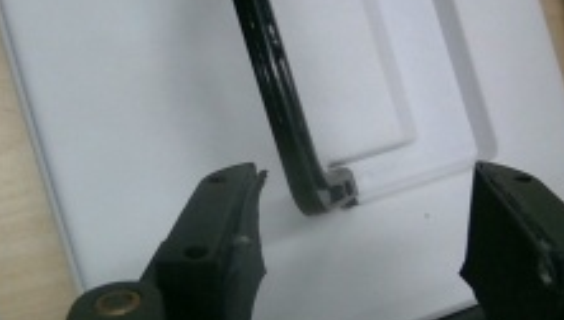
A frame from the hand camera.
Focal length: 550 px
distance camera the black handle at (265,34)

5.3 in

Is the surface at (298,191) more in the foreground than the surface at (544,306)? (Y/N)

N

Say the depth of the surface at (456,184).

7.3 in

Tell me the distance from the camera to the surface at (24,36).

6.8 in

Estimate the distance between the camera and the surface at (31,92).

6.7 in

